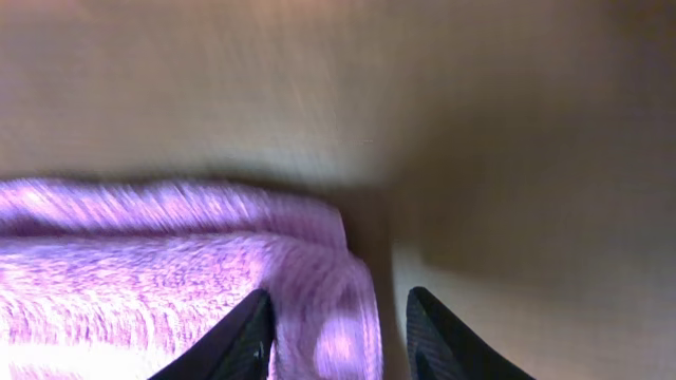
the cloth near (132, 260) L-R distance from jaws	left by 7.2 cm
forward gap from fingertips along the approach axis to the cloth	2.8 cm
